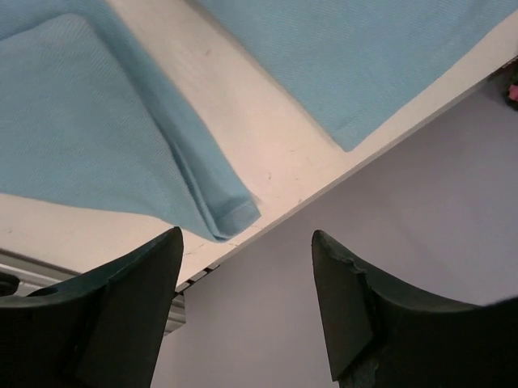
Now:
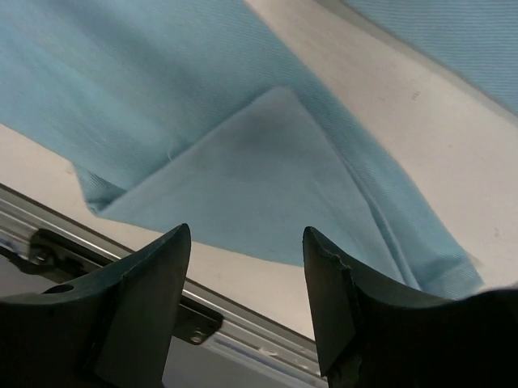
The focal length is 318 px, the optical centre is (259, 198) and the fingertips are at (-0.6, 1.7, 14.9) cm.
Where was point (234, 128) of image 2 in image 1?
[18, 51]
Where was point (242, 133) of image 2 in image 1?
[29, 58]
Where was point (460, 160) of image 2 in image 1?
[243, 115]
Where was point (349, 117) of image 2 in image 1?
[149, 63]
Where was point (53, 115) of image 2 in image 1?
out of view
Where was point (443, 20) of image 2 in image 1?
out of view
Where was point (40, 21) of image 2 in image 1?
out of view
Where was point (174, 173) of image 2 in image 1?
out of view
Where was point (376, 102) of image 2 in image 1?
[174, 52]
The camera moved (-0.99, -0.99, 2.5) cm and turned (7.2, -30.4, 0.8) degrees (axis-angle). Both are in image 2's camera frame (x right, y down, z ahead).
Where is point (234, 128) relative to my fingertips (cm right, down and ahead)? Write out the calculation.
Same point in image 1: (18, 51)
Lens distortion: too large to triangulate
Estimated depth ≈ 18.6 cm
Right of the camera = (x − centre x) × depth / focal length = (234 − 259) × 18.6 / 318 = -1.5 cm
Down from the camera = (y − centre y) × depth / focal length = (128 − 198) × 18.6 / 318 = -4.1 cm
Offset = (right, down, depth) − fingertips = (-1.5, -4.1, 18.6) − (-0.6, 1.7, 14.9) = (-0.9, -5.8, 3.7) cm
Between the fingers? no
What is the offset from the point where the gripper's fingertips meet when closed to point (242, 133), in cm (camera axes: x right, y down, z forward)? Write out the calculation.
Same point in image 1: (29, 58)
Lens distortion: small, but the shift is too small to rely on once the turn is undone
Estimated depth ≈ 18.8 cm
Right of the camera = (x − centre x) × depth / focal length = (242 − 259) × 18.8 / 318 = -1.0 cm
Down from the camera = (y − centre y) × depth / focal length = (133 − 198) × 18.8 / 318 = -3.8 cm
Offset = (right, down, depth) − fingertips = (-1.0, -3.8, 18.8) − (-0.6, 1.7, 14.9) = (-0.4, -5.5, 3.9) cm
Between the fingers? no
